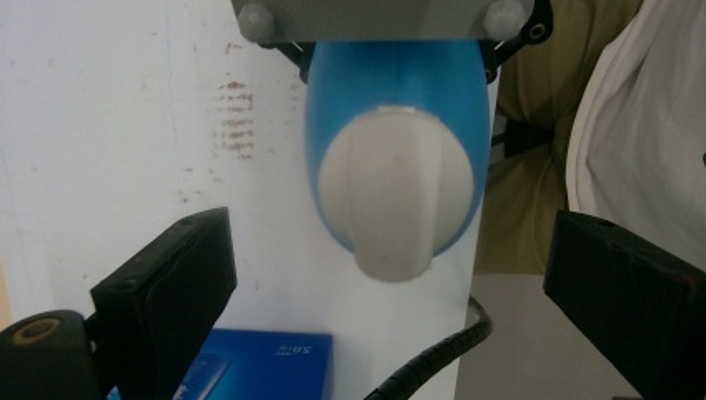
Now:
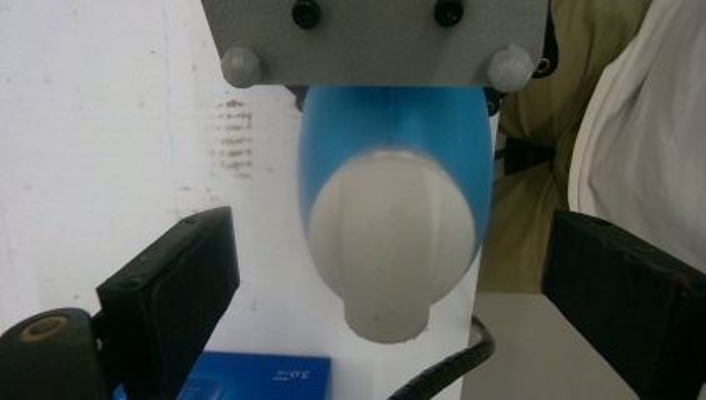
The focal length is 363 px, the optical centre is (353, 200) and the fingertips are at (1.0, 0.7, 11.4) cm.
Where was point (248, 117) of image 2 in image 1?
[249, 99]
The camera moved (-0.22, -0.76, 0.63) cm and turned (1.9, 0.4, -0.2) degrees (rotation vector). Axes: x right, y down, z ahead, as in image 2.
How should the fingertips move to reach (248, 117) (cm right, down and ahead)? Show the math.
In image 1: (249, 99)
Lens distortion: small
Without the rotation = (249, 99) rotated by (-1.9, -0.4, 0.2) degrees = (247, 111)
Shift in y = 111 - 117 = -6 px, too small to triangulate
Estimated depth ≈ 33.2 cm
Right of the camera = (x - centre x) × depth / focal length = (248 - 353) × 33.2 / 363 = -9.6 cm
Down from the camera = (y - centre y) × depth / focal length = (117 - 200) × 33.2 / 363 = -7.6 cm
From the fingertips = (right, down, depth) - fingertips = (-9.6, -7.6, 33.2) - (1.0, 0.7, 11.4) = (-10.6, -8.3, 21.8) cm
Is that point where the fingertips would close? no
